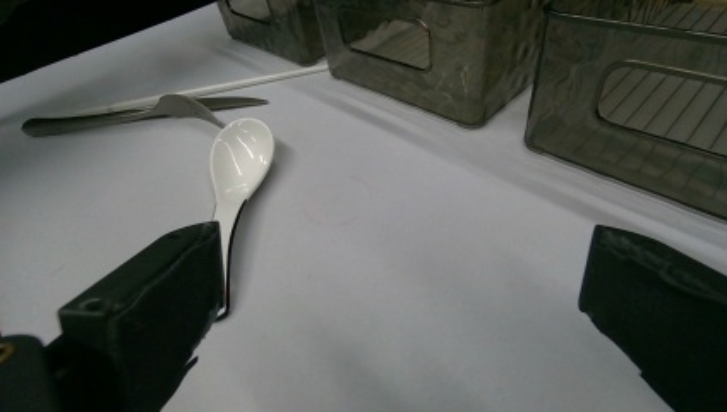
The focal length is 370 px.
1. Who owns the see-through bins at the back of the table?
Can't tell from the photo.
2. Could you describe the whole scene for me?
A white tabletop holds a white spoon with a partly black handle, and some metal cutlery lies crossed behind it. Three smoky, see-through bins stand along the back and right. Two dark gripper fingers reach in from the lower corners.
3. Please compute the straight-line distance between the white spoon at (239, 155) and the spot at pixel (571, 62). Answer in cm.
19.0 cm
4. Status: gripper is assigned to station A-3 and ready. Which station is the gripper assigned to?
The gripper is assigned to station A-3.
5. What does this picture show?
It shows a gripper's view of a white table with a spoon, some metal cutlery and a row of translucent grey bins.
